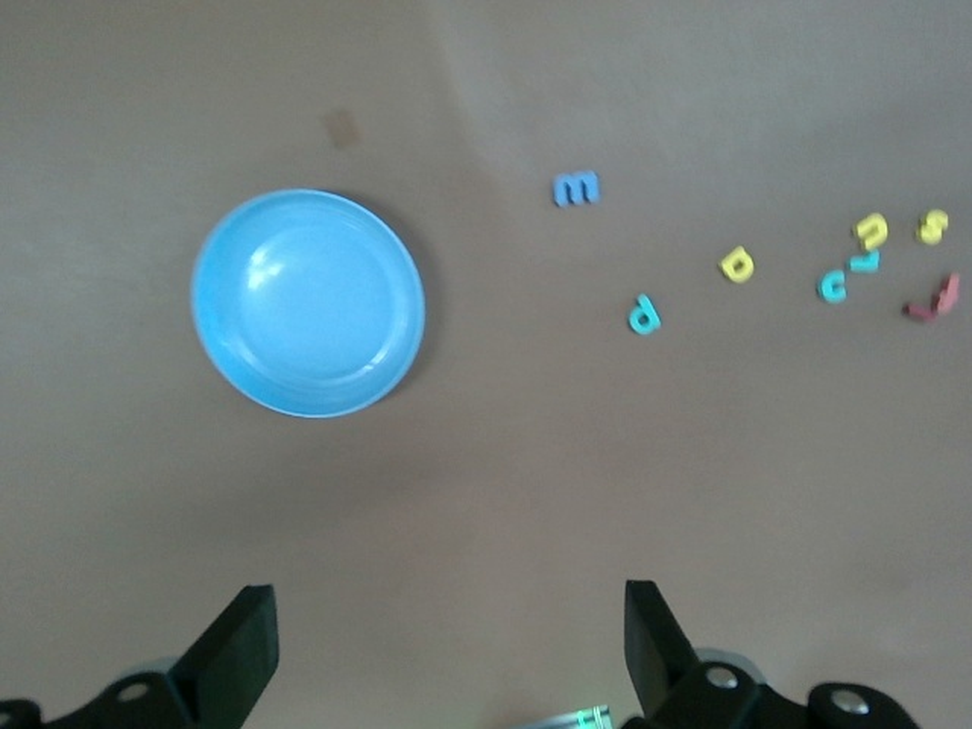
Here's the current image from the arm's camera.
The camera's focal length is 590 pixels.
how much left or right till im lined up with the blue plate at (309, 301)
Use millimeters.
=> left by 152 mm
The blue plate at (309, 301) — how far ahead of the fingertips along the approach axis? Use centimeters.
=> about 36.9 cm
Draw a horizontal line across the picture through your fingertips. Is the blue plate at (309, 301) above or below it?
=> above
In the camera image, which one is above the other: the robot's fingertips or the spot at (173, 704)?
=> the robot's fingertips
